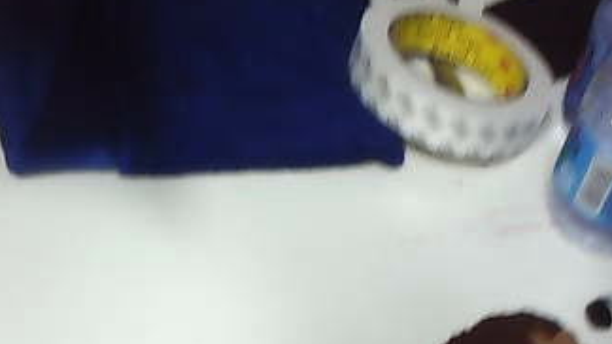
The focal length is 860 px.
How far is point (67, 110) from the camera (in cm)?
44.1
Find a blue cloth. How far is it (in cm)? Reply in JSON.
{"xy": [140, 57], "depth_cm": 46.3}
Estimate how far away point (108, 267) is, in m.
0.395
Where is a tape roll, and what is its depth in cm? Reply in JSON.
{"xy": [454, 104], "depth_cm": 43.8}
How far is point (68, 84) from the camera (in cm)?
45.3
